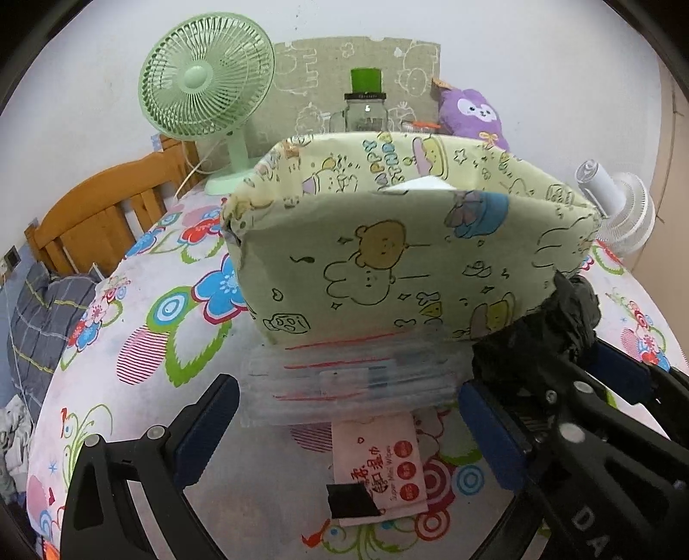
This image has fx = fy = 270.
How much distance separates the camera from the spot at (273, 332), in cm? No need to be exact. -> 13
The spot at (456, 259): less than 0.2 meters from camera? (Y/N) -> Y
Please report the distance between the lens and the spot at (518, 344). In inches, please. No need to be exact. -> 4
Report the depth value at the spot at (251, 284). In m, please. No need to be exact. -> 0.11
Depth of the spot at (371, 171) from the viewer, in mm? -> 211
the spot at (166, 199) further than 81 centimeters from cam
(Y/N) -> N
